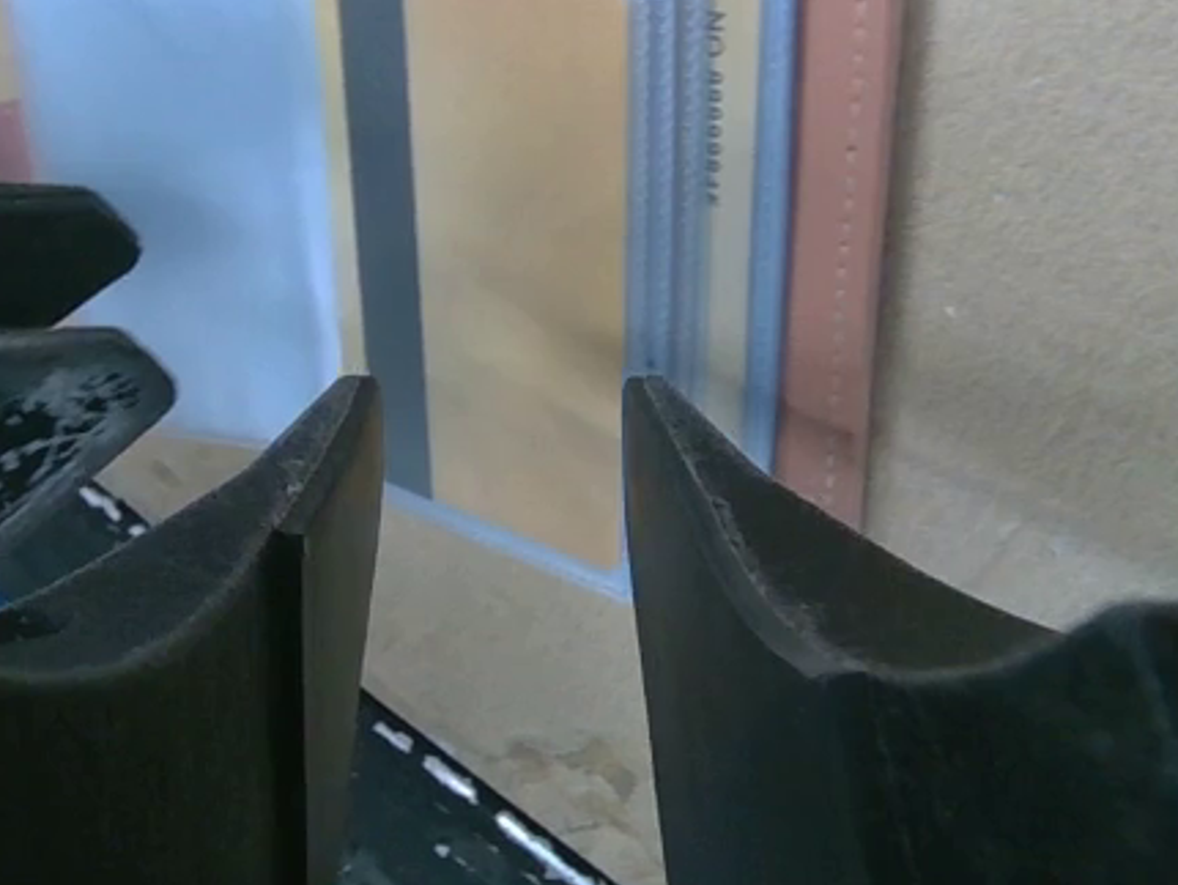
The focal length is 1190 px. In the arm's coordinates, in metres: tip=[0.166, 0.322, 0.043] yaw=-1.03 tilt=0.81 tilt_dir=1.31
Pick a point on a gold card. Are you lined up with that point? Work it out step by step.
Gold card: at (508, 217)
Where the gripper would land if it went straight down: (620, 327)
Offset right in the image ≈ -0.018 m
Offset up in the image ≈ 0.014 m
Image right, in the arm's axes = (cos(yaw), sin(yaw)) = (cos(-1.03), sin(-1.03)) = (0.515, -0.857)
Image up, in the arm's axes = (-sin(yaw), cos(yaw)) = (0.857, 0.515)
Move = offset right × image right + offset up × image up = -0.018 × (0.515, -0.857) + 0.014 × (0.857, 0.515) = (0.003, 0.023) m
New position = tip + move = (0.166, 0.322) + (0.003, 0.023) = (0.169, 0.345) m
Distance to move = √(0.003² + 0.023²) = 0.023 m
Lined up (within 0.02 m)? 0.023 ≥ 0.02, so no
